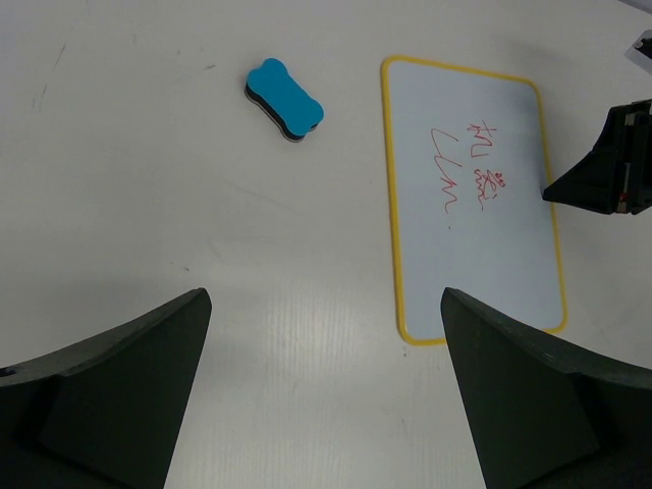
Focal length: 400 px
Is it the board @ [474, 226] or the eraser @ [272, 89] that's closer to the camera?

the eraser

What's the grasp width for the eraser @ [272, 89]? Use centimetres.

Probably around 3.8 centimetres.

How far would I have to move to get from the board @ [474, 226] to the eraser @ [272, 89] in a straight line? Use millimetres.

~244 millimetres

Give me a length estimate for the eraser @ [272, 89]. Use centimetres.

I'd put the eraser @ [272, 89] at 7.1 centimetres.

